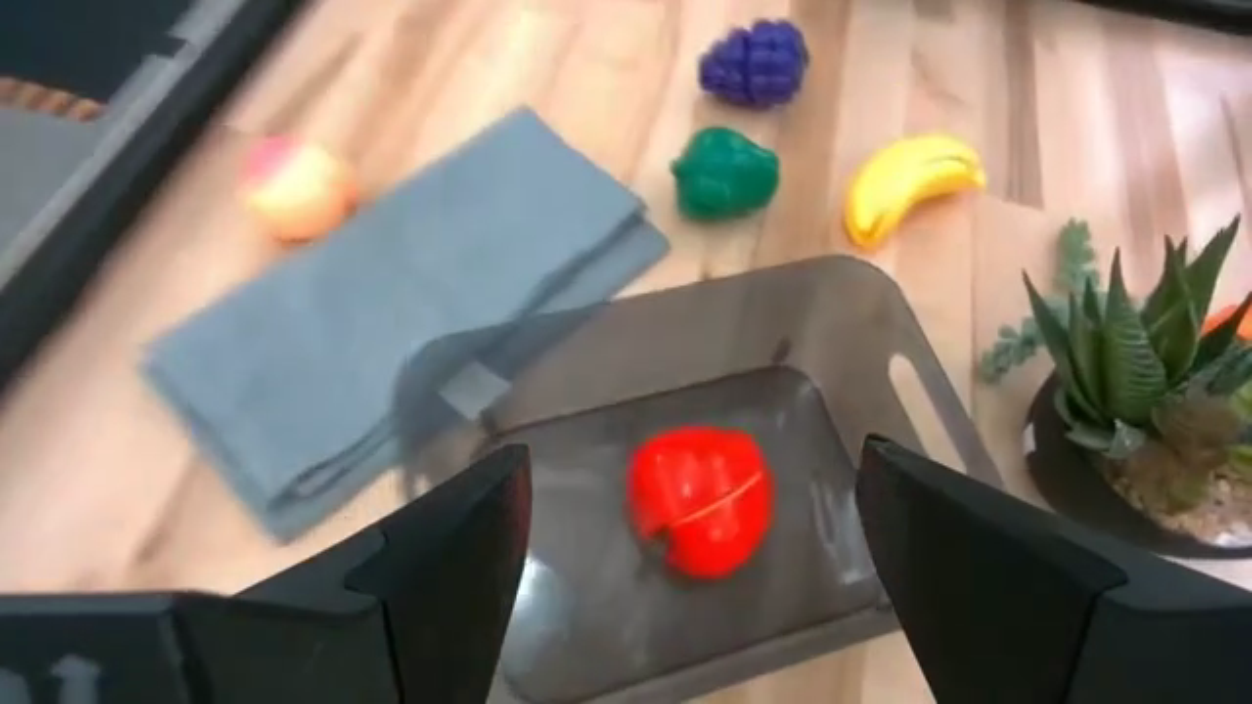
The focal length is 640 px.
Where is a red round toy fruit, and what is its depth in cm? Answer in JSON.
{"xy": [701, 487], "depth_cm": 23.6}
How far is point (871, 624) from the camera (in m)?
0.267
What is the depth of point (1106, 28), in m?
0.468
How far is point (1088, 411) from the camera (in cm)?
24.1
